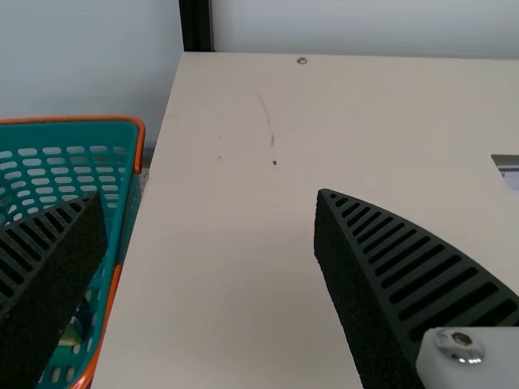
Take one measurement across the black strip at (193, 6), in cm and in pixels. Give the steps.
True span ≈ 4.0 cm
Edge pixels: (179, 7), (210, 6)
Span in pixels = √((210 − 179)² + (7 − 6)²) = 31 px
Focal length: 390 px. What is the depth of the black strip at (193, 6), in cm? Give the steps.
Distance = focal length × true span / span in pixels = 390 × 4.0 / 31 = 50.3 cm
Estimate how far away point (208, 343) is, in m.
0.286
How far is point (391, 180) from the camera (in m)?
0.393
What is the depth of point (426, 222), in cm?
35.9
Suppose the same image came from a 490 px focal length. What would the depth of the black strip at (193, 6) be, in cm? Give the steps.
Distance = focal length × true span / span in pixels = 490 × 4.0 / 31 = 63.2 cm
